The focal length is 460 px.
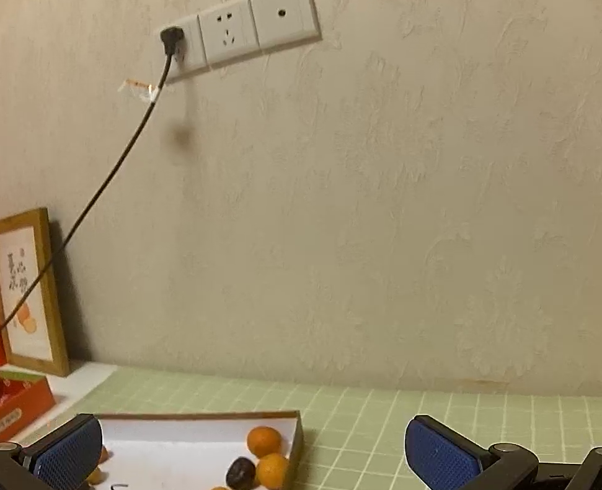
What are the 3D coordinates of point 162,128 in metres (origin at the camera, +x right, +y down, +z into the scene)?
(-0.215, -0.190, 0.703)

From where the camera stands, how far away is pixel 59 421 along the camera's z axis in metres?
0.649

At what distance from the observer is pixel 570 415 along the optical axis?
0.482 meters

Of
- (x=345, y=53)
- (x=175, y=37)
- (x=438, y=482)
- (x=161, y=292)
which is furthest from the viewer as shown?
(x=161, y=292)

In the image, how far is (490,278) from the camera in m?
0.565

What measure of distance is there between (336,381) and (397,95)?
1.387ft

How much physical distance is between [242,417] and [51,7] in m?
0.831

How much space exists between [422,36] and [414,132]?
12.5 cm

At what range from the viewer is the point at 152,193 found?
74.2cm

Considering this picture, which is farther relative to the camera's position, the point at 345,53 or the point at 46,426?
the point at 46,426

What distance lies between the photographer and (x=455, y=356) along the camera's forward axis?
0.604 m

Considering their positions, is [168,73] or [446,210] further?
[168,73]

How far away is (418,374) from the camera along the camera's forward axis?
632mm

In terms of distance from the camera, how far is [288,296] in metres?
0.689

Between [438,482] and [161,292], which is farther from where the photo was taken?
[161,292]

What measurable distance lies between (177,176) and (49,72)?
38.3cm

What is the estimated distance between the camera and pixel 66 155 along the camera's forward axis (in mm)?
803

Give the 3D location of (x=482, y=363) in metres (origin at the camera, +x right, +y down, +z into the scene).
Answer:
(0.253, 0.155, 0.590)

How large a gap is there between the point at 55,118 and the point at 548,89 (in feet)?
2.726

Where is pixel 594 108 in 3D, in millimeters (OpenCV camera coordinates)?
(355, -174, 462)

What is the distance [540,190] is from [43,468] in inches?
22.47

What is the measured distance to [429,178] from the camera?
56.9cm

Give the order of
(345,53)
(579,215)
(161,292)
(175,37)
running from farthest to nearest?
(161,292) > (175,37) > (345,53) > (579,215)
